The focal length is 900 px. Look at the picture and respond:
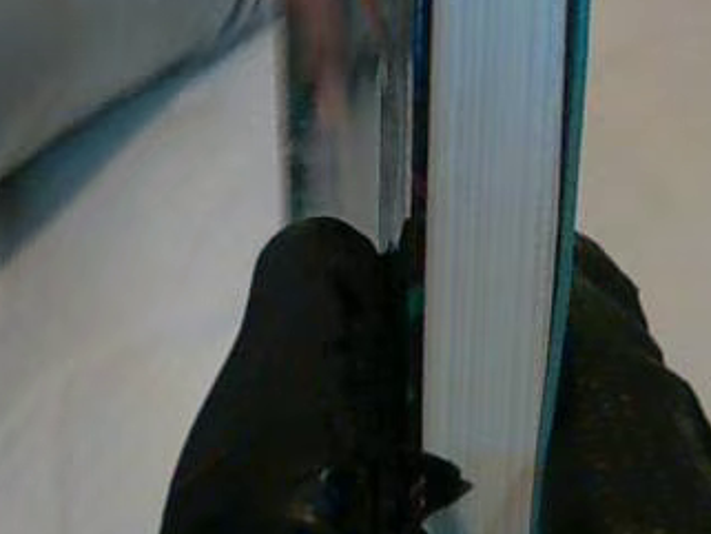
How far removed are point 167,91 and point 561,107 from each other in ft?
1.082

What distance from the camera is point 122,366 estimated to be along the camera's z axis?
0.278 m

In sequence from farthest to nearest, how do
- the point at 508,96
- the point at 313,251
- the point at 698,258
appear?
the point at 698,258
the point at 313,251
the point at 508,96

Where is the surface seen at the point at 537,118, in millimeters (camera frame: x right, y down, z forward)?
(13, -10, 62)

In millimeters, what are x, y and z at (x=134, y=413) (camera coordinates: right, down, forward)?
(-64, 42, 266)

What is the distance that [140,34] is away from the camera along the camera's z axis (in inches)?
14.35

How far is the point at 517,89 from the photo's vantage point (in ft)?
0.202

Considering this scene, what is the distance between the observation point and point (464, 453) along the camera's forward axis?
66 mm

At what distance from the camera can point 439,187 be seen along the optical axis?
63 millimetres

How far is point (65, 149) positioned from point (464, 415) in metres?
0.317

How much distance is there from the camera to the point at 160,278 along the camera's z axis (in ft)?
0.989

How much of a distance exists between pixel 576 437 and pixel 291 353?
2.3cm

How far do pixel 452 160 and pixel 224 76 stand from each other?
32.8 cm

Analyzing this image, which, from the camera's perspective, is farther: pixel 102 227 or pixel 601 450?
pixel 102 227

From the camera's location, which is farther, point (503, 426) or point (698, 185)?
point (698, 185)

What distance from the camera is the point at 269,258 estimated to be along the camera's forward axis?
0.286 feet

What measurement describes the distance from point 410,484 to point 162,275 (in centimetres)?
24.6

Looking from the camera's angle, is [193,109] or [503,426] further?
[193,109]

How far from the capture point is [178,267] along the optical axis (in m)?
0.304

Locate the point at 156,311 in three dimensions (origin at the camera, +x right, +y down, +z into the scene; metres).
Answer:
(-0.064, 0.014, 0.292)

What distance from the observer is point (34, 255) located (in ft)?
1.026

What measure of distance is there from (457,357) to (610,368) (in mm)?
13

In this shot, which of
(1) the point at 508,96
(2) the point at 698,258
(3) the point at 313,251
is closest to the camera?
(1) the point at 508,96
